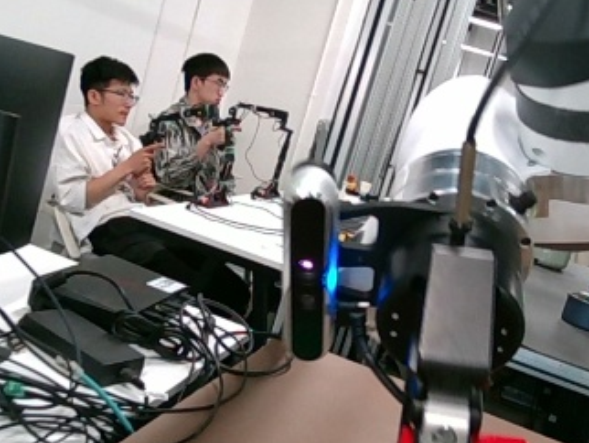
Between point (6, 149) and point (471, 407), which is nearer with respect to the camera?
point (471, 407)

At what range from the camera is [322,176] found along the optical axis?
14.54 inches

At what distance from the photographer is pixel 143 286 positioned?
127.0 cm

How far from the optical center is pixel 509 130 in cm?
46.1

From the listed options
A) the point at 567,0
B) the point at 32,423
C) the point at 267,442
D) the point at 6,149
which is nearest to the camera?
the point at 567,0

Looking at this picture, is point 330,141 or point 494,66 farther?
point 330,141

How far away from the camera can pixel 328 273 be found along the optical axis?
37.1cm

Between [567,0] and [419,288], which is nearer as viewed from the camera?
[419,288]

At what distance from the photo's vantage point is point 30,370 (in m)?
0.96

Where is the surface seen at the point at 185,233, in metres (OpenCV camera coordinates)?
(-0.322, 0.035, 2.124)

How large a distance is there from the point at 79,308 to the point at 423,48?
1167mm

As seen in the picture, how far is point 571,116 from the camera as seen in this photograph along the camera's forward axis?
1.353 feet

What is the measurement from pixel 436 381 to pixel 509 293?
7.1 cm

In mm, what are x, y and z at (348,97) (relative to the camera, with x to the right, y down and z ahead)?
(98, -222, 1277)

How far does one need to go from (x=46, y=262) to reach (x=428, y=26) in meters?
1.11

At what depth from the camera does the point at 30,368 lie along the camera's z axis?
95.9cm

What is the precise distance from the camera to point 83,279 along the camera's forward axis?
121.0cm

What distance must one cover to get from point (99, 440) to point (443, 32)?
1.42 meters

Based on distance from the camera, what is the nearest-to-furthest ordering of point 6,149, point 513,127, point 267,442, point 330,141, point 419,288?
point 419,288 < point 513,127 < point 6,149 < point 267,442 < point 330,141

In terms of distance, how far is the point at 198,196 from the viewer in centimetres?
268.6

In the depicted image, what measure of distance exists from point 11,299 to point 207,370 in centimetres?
35.1

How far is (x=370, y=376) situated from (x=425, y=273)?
981 millimetres

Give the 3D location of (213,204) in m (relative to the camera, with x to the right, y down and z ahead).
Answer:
(-0.302, -0.065, 2.662)
